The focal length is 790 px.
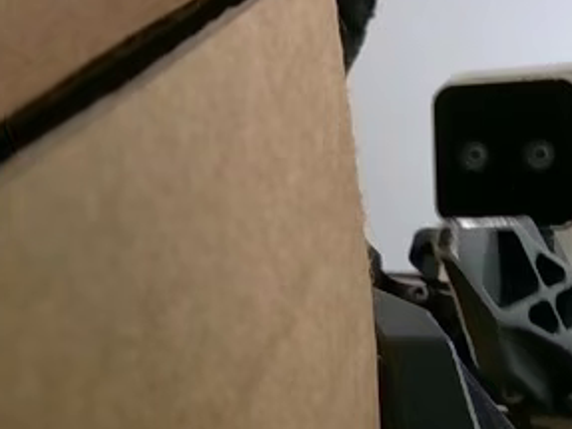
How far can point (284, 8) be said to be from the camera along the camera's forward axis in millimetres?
62

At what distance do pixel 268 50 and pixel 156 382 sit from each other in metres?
0.026

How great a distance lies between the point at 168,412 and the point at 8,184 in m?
0.019

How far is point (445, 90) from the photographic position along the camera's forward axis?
0.768ft

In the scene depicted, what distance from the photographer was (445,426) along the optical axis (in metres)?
0.067

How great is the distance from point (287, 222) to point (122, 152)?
0.014 metres

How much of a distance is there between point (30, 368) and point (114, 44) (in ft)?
0.077

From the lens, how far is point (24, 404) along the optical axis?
0.048m

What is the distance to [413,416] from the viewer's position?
0.068m

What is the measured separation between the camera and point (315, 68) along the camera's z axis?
65 millimetres

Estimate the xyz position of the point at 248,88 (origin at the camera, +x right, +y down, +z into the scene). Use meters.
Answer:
(-0.003, -0.009, 0.059)

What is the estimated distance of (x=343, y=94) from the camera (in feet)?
0.225

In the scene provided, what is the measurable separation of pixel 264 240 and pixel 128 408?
0.053 ft

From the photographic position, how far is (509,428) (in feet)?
0.229

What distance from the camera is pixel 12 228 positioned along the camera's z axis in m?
0.049

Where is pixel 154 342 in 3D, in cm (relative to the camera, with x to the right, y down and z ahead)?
(-0.9, 0.9, 5.4)

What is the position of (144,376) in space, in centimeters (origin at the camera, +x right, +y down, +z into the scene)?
(-1.0, 1.1, 5.4)
